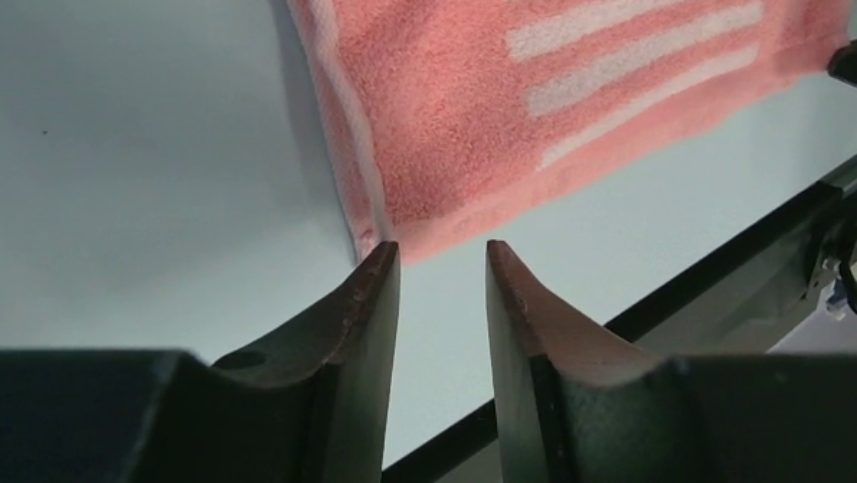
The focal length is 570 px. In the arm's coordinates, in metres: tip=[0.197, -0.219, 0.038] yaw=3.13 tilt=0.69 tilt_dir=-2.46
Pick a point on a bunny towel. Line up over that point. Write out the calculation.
Bunny towel: at (414, 54)
Spot straight below the gripper: (390, 207)
Gap right in the picture ≈ 0.008 m
Gap up in the picture ≈ 0.045 m
Picture right, in the arm's axes = (cos(yaw), sin(yaw)) = (cos(3.13), sin(3.13)) = (-1.000, 0.012)
Picture up, in the arm's axes = (-sin(yaw), cos(yaw)) = (-0.012, -1.000)
Move = gap right × picture right + gap up × picture up = 0.008 × (-1.000, 0.012) + 0.045 × (-0.012, -1.000) = (-0.009, -0.045) m
New position = tip + move = (0.197, -0.219) + (-0.009, -0.045) = (0.188, -0.264) m
Distance to move = √((-0.009)² + (-0.045)²) = 0.046 m
Lined up before the move (within 0.02 m)? 0.046 ≥ 0.02, so no
